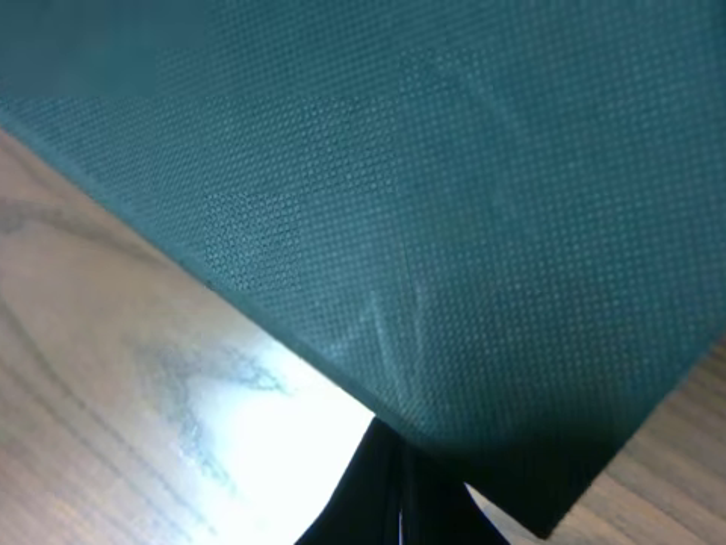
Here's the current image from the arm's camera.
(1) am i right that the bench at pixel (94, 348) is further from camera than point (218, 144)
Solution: Yes.
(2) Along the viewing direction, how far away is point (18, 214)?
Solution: Approximately 20.6 cm.
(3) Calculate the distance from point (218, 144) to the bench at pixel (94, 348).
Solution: Approximately 15.7 cm.
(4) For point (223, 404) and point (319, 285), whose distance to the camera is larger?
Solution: Point (223, 404).
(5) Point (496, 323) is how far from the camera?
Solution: Approximately 6.5 cm.
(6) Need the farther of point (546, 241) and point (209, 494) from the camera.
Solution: Point (209, 494).
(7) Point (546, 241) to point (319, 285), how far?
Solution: Approximately 3.3 cm.
